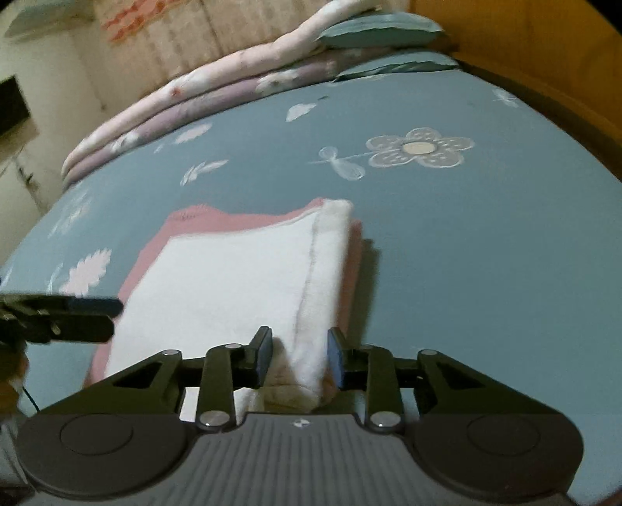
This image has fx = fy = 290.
How far is point (x=109, y=204) beyond point (x=156, y=301) as seen from the camera in cm?
About 40.5 centimetres.
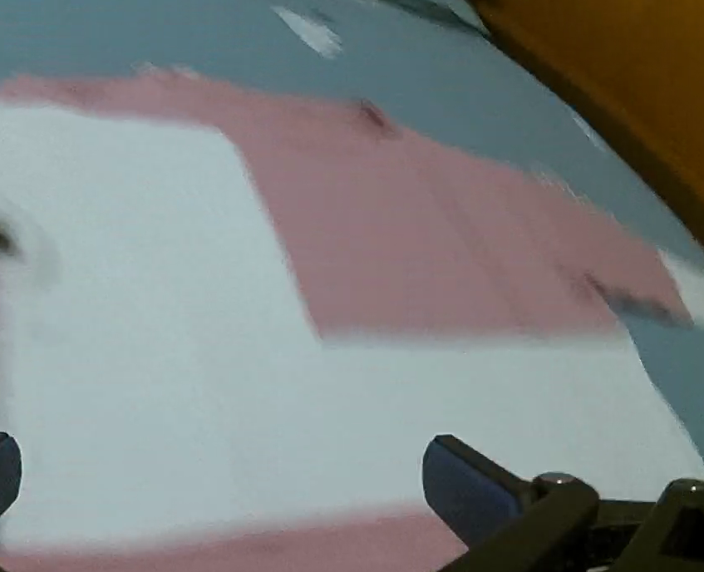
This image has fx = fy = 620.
How far is point (x=494, y=421) beyond point (x=549, y=539) as seen from the camera in cm?
About 25.3 centimetres.
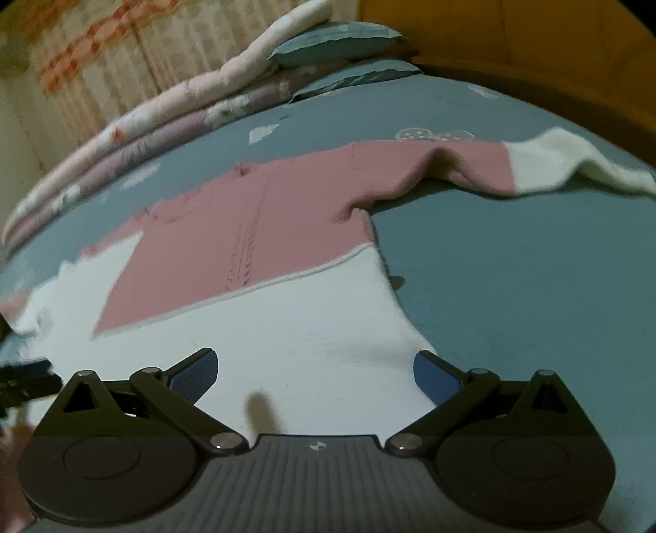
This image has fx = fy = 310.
How far is point (x=292, y=58) beyond point (x=550, y=223) as seen from the camera in cm?
About 58.8 centimetres.
